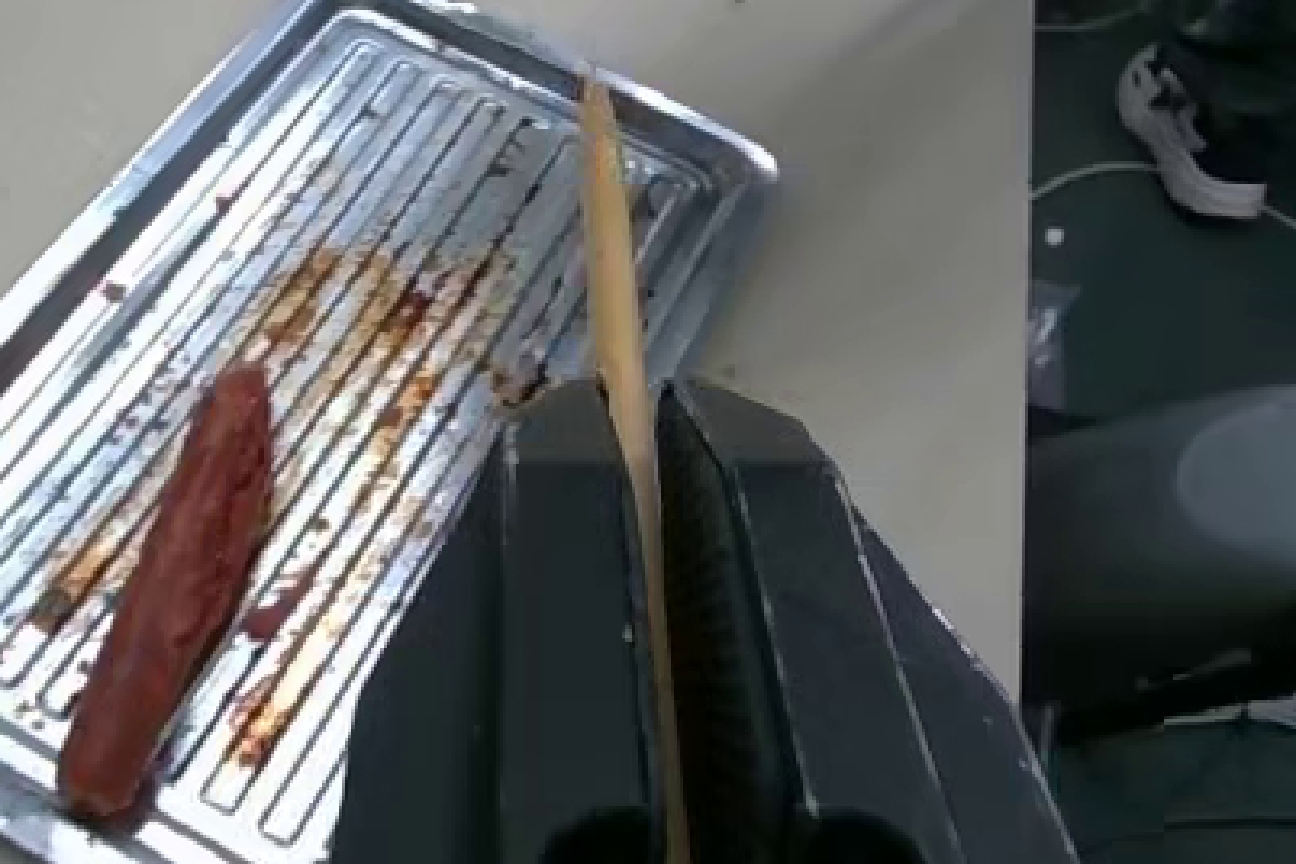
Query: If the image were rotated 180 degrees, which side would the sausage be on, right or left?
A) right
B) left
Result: A)
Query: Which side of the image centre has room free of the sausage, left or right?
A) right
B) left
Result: A)
